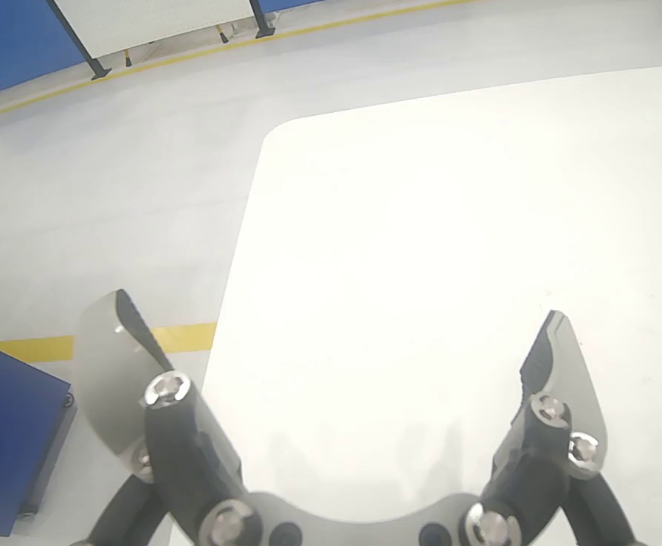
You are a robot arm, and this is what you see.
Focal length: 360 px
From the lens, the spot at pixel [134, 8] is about 295 cm away.
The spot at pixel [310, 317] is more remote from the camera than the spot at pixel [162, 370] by 23 cm.
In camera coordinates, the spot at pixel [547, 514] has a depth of 6 cm.
